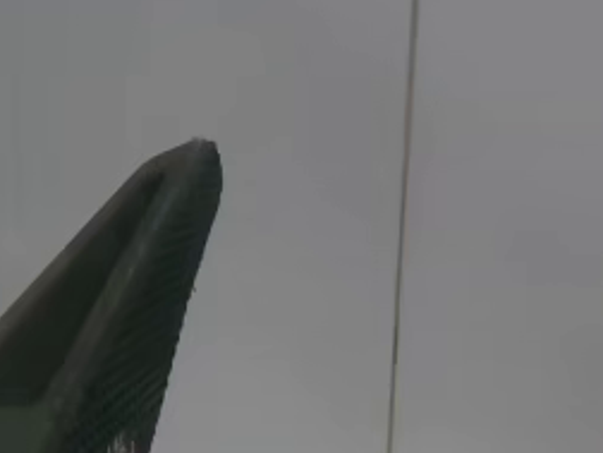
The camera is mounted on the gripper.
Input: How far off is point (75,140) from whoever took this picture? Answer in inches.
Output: About 30.1 in
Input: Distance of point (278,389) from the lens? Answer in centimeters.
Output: About 75.9 cm
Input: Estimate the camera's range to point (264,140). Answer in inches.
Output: About 28.0 in
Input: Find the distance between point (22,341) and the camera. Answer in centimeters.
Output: About 8.9 cm
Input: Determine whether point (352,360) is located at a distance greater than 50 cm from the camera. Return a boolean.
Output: True
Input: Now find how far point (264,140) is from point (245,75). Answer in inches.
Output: About 2.3 in
